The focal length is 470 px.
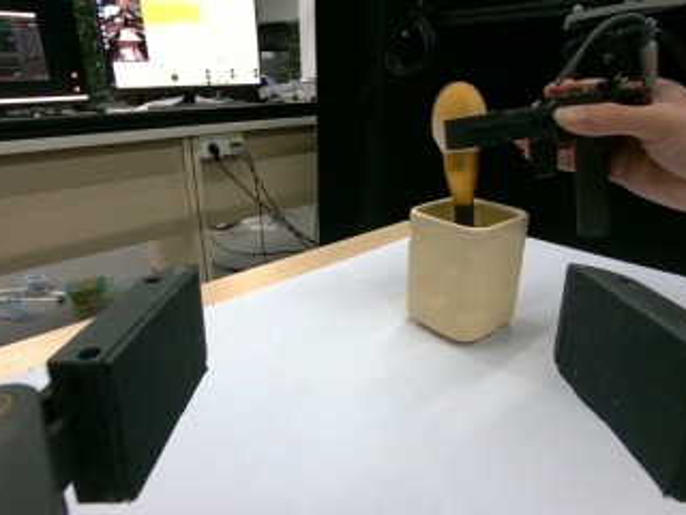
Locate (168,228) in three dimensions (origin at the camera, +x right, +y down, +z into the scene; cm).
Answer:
(-62.2, -10.3, 166.0)

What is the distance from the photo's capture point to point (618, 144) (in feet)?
1.18

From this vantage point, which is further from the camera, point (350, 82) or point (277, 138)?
point (277, 138)

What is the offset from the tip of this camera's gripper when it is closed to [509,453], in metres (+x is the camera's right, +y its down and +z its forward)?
(0.096, 0.118, 0.182)

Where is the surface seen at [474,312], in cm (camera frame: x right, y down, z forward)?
(11.1, 4.6, 39.2)

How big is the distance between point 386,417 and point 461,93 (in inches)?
10.10

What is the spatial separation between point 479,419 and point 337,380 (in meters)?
0.11

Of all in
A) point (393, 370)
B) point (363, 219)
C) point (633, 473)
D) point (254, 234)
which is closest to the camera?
point (633, 473)

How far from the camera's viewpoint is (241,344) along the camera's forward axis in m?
0.41

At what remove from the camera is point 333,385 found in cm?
36.0

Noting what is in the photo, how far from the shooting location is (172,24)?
5.676 feet

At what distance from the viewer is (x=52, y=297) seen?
1887 millimetres

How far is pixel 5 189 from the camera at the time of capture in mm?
1302

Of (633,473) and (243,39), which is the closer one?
(633,473)

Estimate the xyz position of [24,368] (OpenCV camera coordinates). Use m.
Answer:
(-0.278, 0.097, 0.404)

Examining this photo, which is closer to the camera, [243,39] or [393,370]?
[393,370]

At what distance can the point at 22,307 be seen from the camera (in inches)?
71.00

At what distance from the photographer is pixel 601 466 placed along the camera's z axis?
0.28 meters

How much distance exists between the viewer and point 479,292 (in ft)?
1.26

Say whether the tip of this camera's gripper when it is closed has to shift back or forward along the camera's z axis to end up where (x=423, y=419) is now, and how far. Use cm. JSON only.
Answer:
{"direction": "forward", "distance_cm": 21.1}

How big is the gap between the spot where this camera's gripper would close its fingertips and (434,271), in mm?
298

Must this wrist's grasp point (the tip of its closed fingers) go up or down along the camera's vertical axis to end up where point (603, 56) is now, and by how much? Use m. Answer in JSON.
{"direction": "up", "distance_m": 0.150}

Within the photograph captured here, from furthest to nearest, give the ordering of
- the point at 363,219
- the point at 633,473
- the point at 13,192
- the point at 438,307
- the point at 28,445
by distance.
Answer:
the point at 363,219 > the point at 13,192 > the point at 438,307 > the point at 633,473 > the point at 28,445

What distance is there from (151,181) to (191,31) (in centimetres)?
64.3

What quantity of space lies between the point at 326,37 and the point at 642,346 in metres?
1.46

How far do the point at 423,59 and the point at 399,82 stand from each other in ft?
0.47

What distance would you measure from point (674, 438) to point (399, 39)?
144.1cm
